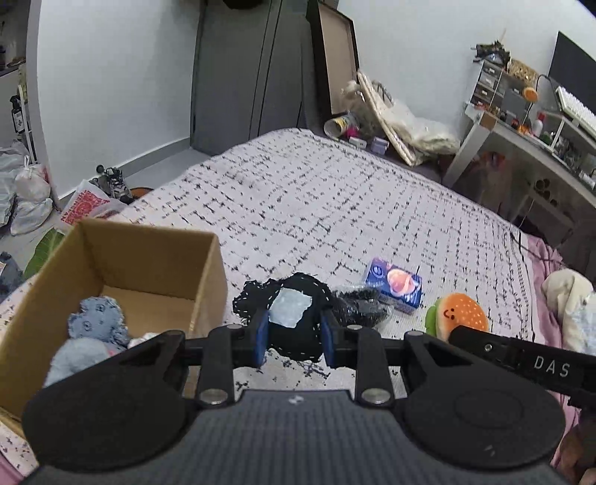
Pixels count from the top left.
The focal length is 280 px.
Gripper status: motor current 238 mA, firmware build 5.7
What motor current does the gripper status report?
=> The reported motor current is 238 mA.
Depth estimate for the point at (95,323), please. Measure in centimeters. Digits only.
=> 20.3
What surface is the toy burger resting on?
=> A bed with a patterned sheet
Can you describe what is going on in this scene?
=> A black gripper reaches over a bed covered with a white, black-patterned sheet in a cluttered room. On the bed are an open cardboard box with soft grey-blue items inside, a black item with a pale patch, a small blue and pink packet and a burger-shaped toy. Behind the bed are a grey cabinet and a desk crowded with small items.
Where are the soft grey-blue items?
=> They are inside the open cardboard box.
